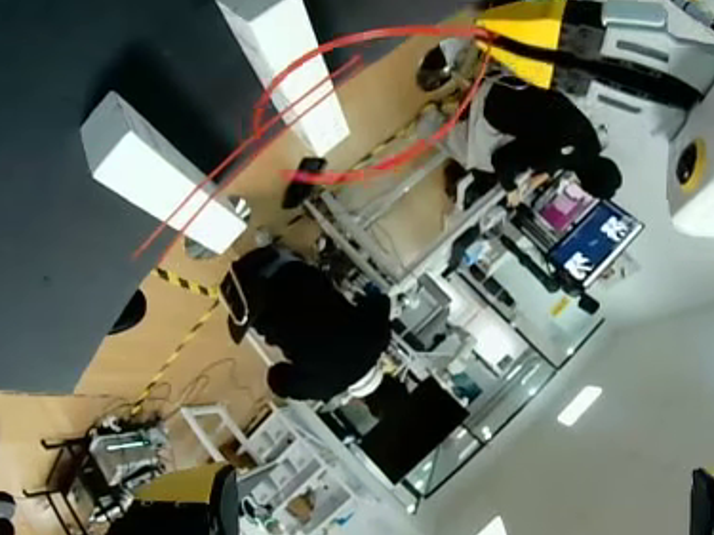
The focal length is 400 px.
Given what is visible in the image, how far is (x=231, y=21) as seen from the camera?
0.407 metres

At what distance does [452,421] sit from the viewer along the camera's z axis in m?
2.091

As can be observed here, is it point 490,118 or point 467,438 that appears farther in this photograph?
point 467,438

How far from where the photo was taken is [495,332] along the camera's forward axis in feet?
19.432

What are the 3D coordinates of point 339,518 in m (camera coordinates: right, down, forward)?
(-0.371, 2.895, 4.076)

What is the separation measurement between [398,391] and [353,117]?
1.366 metres

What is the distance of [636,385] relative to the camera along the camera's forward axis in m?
3.055

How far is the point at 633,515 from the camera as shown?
5.195ft

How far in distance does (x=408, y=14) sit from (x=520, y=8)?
1.756 ft

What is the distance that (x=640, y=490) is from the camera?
5.665 feet

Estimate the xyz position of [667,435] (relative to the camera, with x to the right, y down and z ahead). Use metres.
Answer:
(2.042, 1.144, 1.938)

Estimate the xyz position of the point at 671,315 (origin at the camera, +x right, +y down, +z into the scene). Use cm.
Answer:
(362.2, 51.4, 361.7)

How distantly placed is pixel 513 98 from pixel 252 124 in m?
1.472

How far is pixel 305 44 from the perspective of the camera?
0.416 m

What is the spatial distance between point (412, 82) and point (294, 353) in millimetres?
1523

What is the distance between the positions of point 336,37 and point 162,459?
3269 mm

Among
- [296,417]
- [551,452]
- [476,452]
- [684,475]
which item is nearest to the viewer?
[684,475]

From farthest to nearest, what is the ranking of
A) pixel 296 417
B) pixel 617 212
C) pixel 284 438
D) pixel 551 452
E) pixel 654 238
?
pixel 296 417 > pixel 284 438 > pixel 551 452 > pixel 654 238 > pixel 617 212

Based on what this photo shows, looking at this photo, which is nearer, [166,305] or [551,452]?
[166,305]

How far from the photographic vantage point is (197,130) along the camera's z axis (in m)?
0.533

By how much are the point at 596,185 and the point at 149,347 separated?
253.9 centimetres

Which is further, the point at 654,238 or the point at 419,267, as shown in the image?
the point at 654,238

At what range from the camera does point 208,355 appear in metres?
2.683
